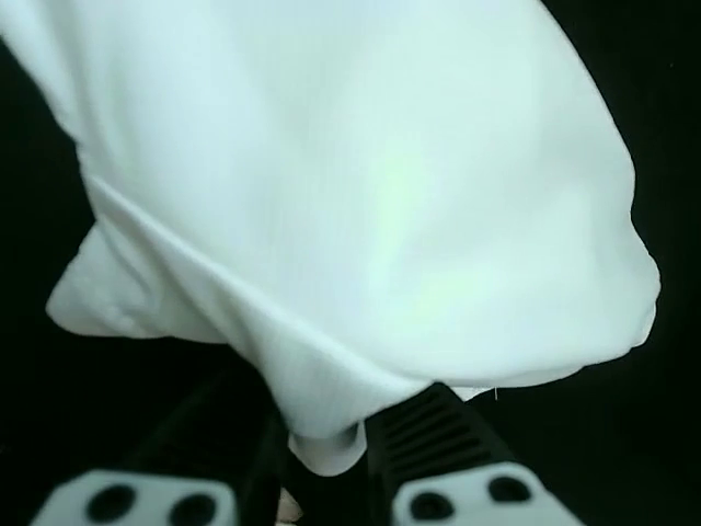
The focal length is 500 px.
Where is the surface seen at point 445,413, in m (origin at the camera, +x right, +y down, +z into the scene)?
(0.019, 0.030, 0.095)

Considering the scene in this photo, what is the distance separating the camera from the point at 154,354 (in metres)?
0.234

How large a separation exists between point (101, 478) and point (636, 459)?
0.882 ft

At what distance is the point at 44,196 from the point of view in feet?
0.669

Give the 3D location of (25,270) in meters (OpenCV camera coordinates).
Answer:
(-0.139, 0.006, 0.217)

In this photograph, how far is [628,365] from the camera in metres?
0.233

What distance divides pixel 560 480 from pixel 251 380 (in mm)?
222

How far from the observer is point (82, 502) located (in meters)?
0.070

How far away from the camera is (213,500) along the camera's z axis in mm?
73

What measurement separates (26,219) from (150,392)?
0.316ft

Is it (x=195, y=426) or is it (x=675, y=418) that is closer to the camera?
(x=195, y=426)

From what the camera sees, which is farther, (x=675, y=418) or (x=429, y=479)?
(x=675, y=418)

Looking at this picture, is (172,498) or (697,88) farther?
(697,88)

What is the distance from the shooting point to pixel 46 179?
20.1 cm

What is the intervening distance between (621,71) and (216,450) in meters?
0.187

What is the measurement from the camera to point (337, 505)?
0.261 meters

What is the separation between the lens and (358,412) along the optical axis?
0.103m

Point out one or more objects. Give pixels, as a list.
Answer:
- white shirt [362, 197]
